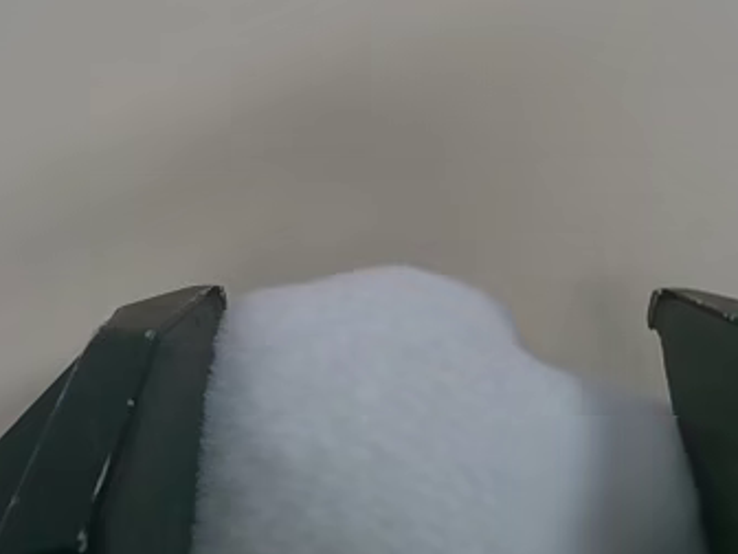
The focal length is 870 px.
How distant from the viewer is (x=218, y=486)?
8.1 cm

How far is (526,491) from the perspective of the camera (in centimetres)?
8.3

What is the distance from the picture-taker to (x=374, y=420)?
85mm

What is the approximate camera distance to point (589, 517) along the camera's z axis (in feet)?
0.275

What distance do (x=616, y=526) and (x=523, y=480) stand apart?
0.010 m

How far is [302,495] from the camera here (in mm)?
81

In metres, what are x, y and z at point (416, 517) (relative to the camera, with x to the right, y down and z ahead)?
(0.004, 0.022, 0.079)

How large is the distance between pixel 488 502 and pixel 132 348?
0.035 metres

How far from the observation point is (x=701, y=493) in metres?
0.083

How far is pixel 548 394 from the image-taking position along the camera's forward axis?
91 millimetres

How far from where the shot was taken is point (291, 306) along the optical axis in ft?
0.315

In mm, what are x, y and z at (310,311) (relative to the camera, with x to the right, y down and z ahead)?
(-6, 4, 95)

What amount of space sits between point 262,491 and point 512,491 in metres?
0.024

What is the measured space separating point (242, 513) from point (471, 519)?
0.069 feet

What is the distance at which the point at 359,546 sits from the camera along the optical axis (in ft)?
0.259

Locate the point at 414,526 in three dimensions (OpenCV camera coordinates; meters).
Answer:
(0.004, 0.023, 0.079)
